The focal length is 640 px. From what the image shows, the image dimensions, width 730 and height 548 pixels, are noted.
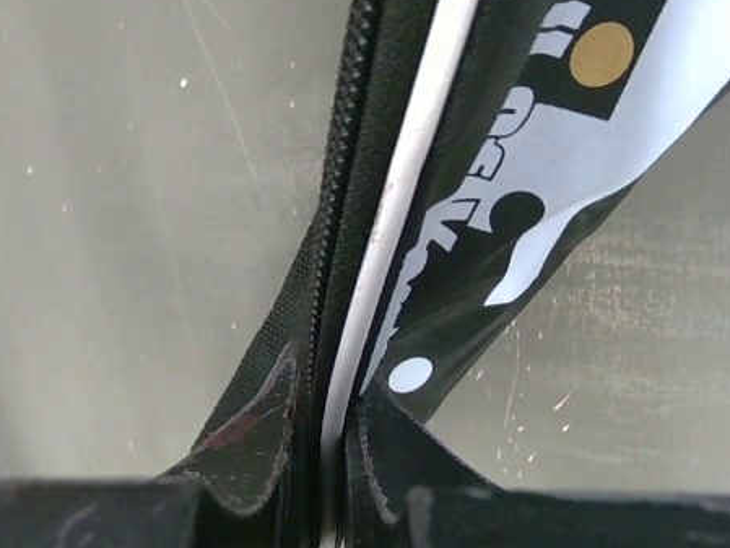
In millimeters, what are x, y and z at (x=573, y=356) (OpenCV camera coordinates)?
(80, 32, 248)

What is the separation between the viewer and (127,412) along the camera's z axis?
40.4cm

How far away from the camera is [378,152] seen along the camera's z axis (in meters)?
0.086

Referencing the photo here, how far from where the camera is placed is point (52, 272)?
0.399m

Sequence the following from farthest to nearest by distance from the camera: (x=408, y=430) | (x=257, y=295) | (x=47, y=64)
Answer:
1. (x=47, y=64)
2. (x=257, y=295)
3. (x=408, y=430)

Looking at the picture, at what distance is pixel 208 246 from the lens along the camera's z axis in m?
0.326

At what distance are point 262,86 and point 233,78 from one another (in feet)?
0.054

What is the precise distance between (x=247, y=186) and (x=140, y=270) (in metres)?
0.099

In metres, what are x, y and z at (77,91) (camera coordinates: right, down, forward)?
(-0.157, -0.099, 0.341)

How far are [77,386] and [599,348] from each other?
1.112ft

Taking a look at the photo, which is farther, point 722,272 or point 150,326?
point 150,326

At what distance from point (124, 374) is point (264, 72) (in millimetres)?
218

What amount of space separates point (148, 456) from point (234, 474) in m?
0.364

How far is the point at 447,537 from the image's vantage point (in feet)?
0.107

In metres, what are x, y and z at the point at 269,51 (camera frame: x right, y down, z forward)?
(-0.042, -0.097, 0.275)

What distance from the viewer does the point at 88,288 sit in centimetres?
38.6

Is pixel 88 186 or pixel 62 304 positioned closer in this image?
pixel 88 186

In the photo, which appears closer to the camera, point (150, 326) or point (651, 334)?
point (651, 334)

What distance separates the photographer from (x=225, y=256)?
323 mm

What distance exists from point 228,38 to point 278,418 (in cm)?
23.0

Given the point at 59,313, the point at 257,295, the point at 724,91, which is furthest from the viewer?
the point at 59,313

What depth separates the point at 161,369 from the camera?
374 millimetres

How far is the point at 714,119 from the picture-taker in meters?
0.202
